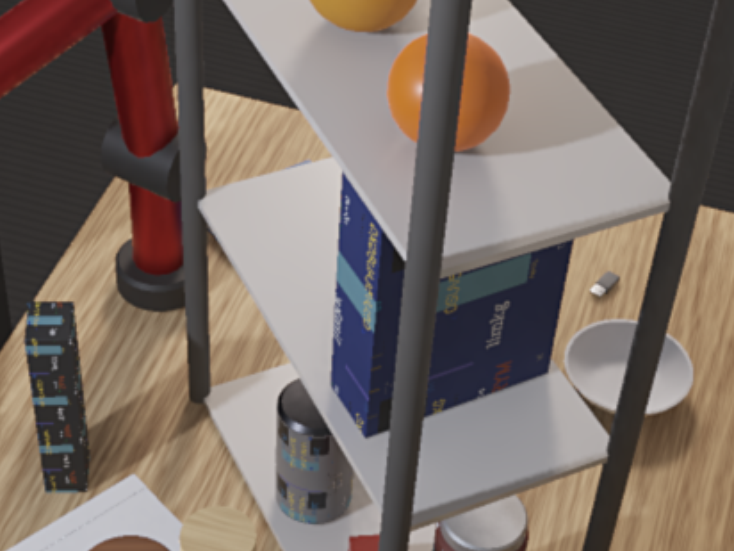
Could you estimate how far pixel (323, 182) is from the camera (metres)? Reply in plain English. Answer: I'd estimate 1.33 m.
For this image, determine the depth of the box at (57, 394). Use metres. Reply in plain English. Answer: 1.31 m.
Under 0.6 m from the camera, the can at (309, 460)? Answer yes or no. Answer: no
